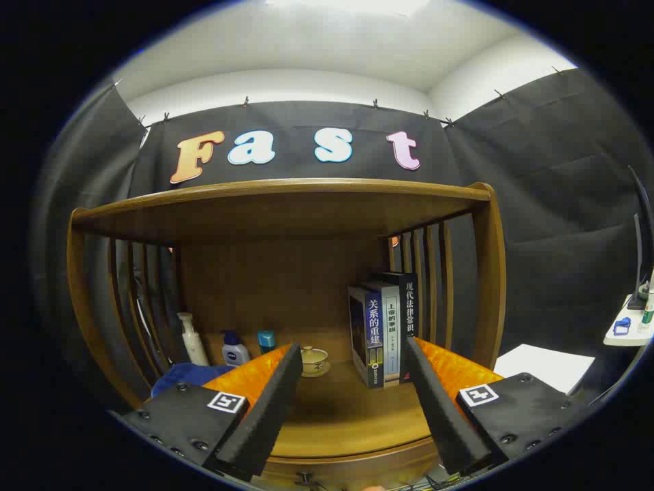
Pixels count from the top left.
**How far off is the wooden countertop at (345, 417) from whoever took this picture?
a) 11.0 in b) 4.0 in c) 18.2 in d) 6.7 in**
a) 11.0 in

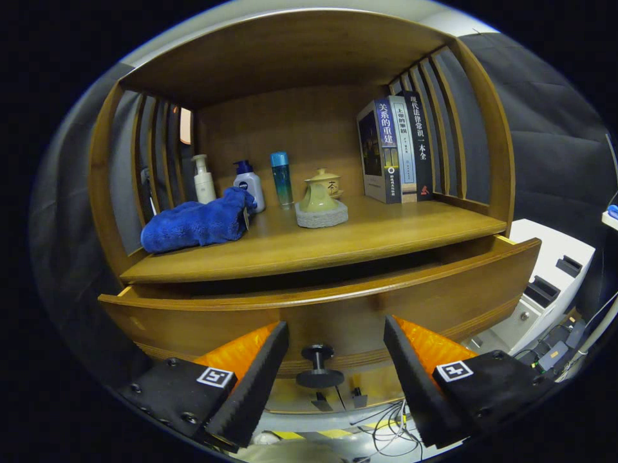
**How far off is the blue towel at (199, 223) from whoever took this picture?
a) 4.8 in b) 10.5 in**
b) 10.5 in

